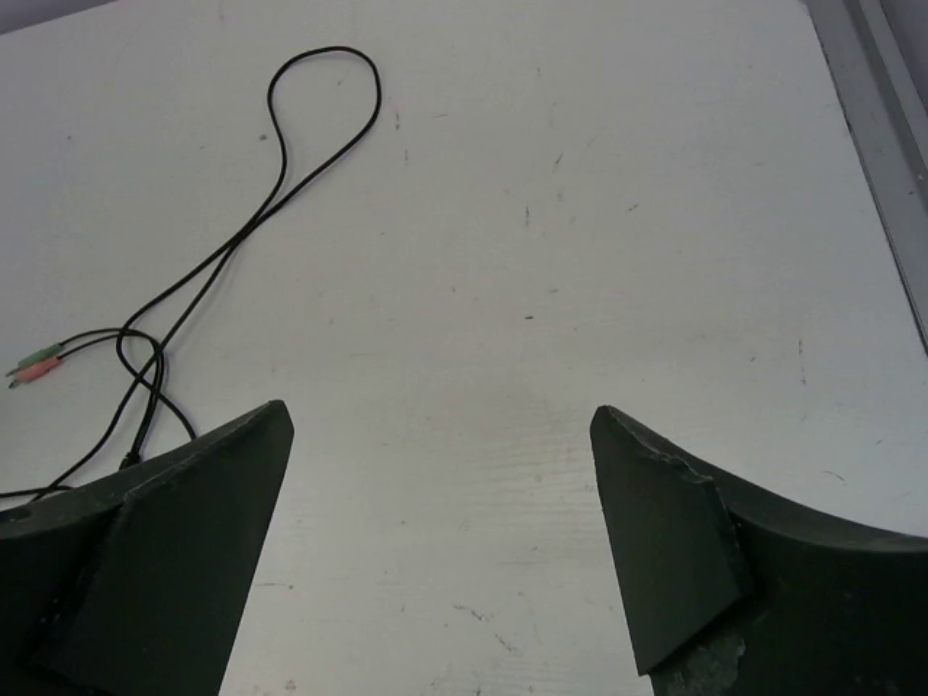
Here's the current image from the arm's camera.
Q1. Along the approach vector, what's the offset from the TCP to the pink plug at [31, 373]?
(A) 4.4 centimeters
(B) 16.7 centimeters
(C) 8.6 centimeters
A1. B

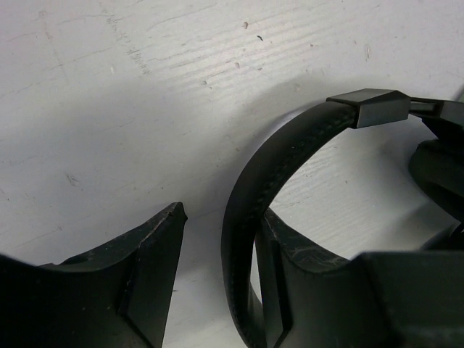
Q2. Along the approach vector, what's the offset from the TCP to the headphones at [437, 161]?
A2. 2.1 centimeters

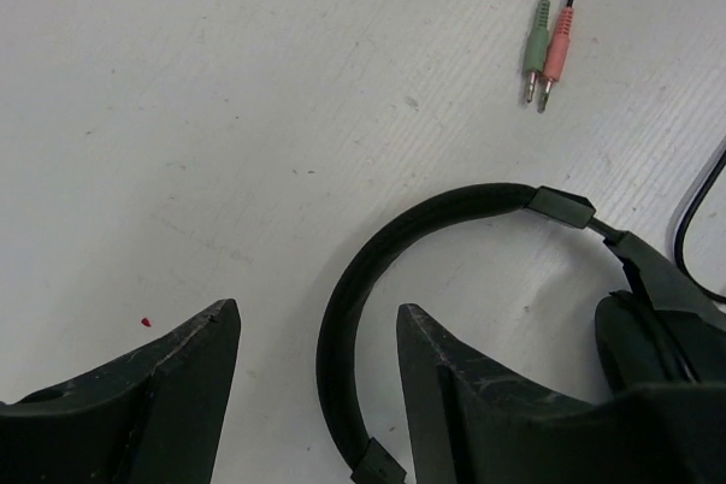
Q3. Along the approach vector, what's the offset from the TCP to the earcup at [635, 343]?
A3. 1.4 centimeters

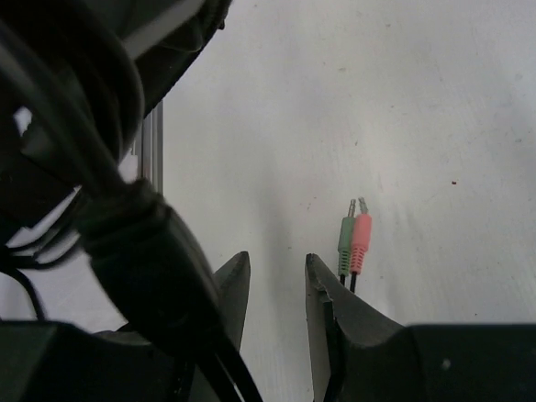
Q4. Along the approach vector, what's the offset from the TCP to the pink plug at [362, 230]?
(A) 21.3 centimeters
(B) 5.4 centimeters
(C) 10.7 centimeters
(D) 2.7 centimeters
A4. B

